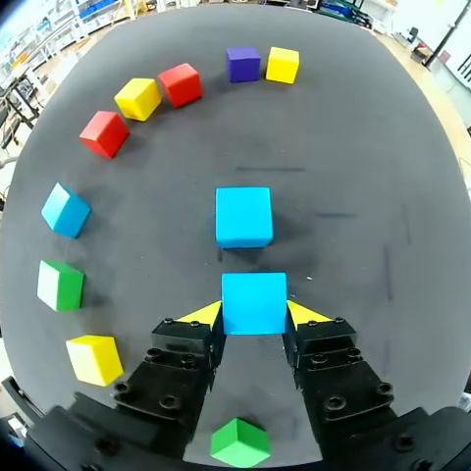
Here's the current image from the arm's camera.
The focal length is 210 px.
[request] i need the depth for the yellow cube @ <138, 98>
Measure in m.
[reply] 0.129 m
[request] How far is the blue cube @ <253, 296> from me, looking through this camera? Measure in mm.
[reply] 95 mm
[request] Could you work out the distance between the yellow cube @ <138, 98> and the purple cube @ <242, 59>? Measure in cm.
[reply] 10.2 cm
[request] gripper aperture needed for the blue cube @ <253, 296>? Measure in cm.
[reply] 3.0 cm
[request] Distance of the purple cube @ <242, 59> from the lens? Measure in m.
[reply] 0.148 m
